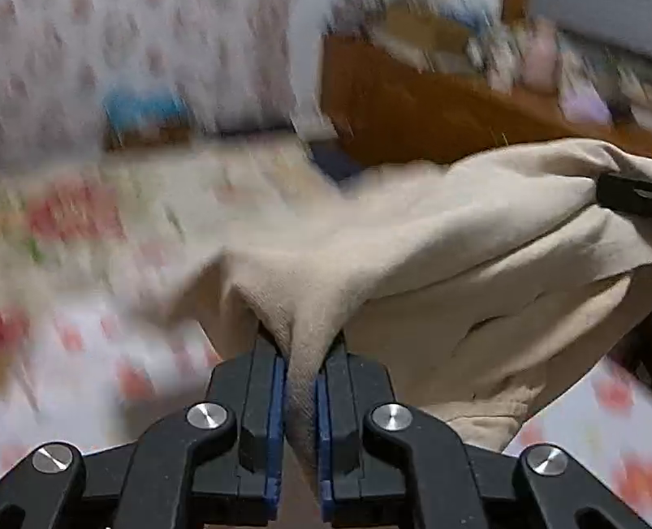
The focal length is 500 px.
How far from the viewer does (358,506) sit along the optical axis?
0.234ft

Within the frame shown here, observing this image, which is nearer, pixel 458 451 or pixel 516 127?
pixel 458 451

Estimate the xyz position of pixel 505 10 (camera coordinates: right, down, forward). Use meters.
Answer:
(0.727, -0.976, 1.708)

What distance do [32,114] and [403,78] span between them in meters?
1.45

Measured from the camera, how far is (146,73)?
1808mm

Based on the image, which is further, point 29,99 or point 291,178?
point 29,99

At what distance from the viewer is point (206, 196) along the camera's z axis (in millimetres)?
1241

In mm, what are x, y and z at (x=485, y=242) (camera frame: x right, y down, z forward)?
(45, -5, 136)

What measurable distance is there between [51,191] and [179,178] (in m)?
0.35

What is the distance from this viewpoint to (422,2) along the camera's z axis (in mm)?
1890

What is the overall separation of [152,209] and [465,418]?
1.12 m

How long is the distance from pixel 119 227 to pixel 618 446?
104.5cm

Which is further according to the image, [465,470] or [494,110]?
[494,110]

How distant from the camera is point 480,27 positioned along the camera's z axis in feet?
5.75

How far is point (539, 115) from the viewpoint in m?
1.34

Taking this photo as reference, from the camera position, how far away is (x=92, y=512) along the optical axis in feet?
0.21

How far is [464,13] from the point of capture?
1.78m
